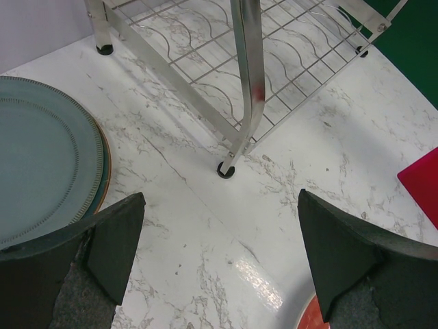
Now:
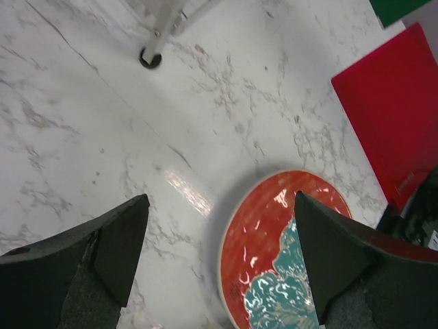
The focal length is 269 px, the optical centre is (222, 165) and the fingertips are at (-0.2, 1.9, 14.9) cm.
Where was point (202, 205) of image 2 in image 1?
[271, 302]
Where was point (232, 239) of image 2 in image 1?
out of view
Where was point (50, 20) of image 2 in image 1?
[157, 147]
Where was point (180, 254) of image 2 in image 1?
out of view
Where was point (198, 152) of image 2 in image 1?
[266, 248]
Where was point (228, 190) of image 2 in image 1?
[297, 287]
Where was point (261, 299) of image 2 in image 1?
out of view
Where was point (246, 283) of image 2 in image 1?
out of view
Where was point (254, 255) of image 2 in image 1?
out of view
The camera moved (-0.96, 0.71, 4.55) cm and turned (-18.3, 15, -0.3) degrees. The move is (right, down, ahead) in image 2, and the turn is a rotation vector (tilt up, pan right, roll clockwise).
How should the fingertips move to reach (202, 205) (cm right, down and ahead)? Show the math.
Match in image 1: (271, 302)
Lens distortion: small
Without the rotation = (271, 302) rotated by (18.3, -15, 0.3) degrees = (198, 205)
Shift in x = 198 - 202 = -4 px, too small to triangulate
Depth by eye: about 30.7 cm
Right of the camera = (x - centre x) * depth / focal length = (202 - 222) * 30.7 / 269 = -2.3 cm
Down from the camera = (y - centre y) * depth / focal length = (205 - 165) * 30.7 / 269 = 4.6 cm
From the fingertips = (right, down, depth) - fingertips = (-2.3, 4.6, 30.7) - (-0.2, 1.9, 14.9) = (-2.1, 2.7, 15.8) cm
Between the fingers? no
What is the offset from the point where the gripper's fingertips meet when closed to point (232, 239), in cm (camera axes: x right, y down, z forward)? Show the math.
Match in image 1: out of view, so can't triangulate
Depth by eye: about 29.3 cm
Right of the camera = (x - centre x) * depth / focal length = (232 - 222) * 29.3 / 269 = 1.1 cm
Down from the camera = (y - centre y) * depth / focal length = (239 - 165) * 29.3 / 269 = 8.1 cm
From the fingertips = (right, down, depth) - fingertips = (1.1, 8.1, 29.3) - (-0.2, 1.9, 14.9) = (1.3, 6.2, 14.4) cm
Between the fingers? no
